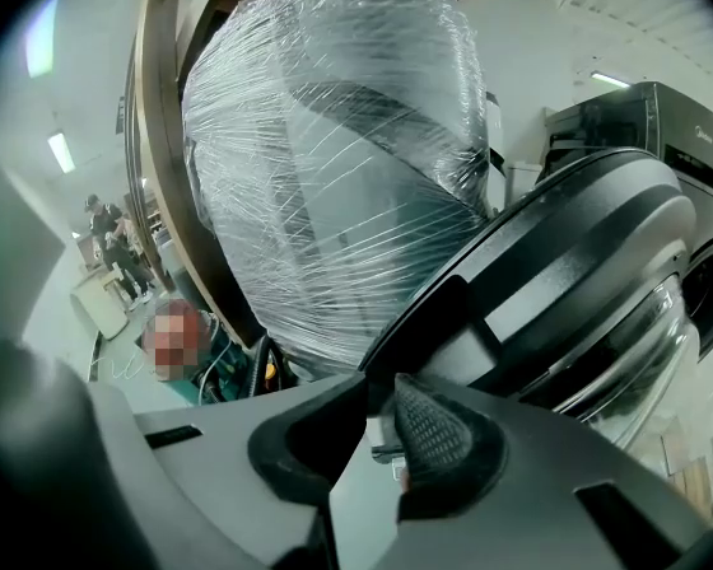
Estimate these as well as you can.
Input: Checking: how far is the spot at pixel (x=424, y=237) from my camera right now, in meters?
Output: I'd estimate 0.261 m.
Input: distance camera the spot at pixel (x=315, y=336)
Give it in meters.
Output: About 0.471 m from the camera.
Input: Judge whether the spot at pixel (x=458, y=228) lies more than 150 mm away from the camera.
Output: Yes
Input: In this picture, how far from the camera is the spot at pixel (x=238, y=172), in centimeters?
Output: I'd estimate 29.7 cm.
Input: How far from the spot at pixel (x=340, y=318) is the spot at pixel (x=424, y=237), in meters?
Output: The distance is about 0.233 m.
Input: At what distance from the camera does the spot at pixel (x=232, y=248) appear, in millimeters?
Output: I'd estimate 431 mm.
